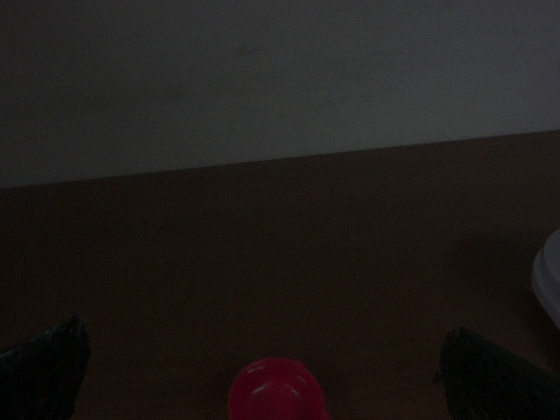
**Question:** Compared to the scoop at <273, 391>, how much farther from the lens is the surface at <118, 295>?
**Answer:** roughly 122mm

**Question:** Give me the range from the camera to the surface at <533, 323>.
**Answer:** roughly 294mm

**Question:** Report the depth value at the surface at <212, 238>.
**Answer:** roughly 443mm

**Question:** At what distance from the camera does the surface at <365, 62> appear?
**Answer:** roughly 553mm

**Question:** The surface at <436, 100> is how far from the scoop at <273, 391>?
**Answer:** roughly 502mm

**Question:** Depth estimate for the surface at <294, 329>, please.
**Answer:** roughly 314mm

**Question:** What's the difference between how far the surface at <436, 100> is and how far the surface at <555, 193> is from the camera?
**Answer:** roughly 130mm

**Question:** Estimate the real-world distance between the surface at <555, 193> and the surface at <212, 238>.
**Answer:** roughly 409mm

